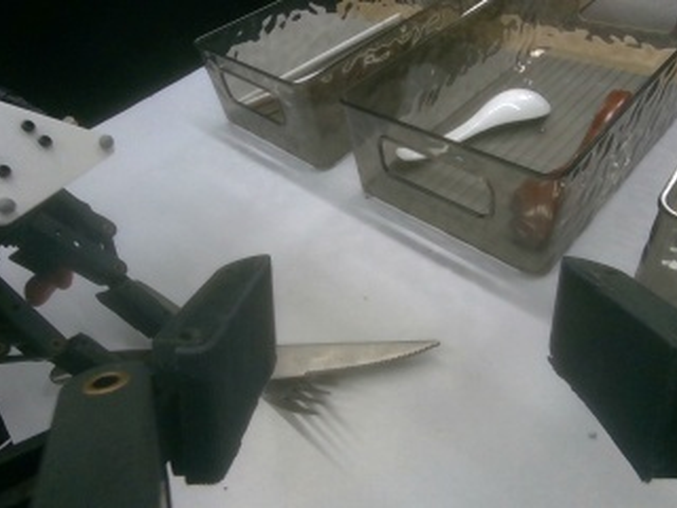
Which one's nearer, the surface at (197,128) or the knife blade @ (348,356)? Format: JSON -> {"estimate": "knife blade @ (348,356)"}
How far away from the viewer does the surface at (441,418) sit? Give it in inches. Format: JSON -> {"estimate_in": 8.7}
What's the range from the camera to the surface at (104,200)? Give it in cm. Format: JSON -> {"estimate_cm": 41.2}
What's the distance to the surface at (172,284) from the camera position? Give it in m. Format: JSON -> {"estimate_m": 0.324}
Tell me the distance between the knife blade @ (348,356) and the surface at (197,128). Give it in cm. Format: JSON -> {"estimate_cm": 31.7}
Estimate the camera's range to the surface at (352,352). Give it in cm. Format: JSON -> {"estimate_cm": 24.2}
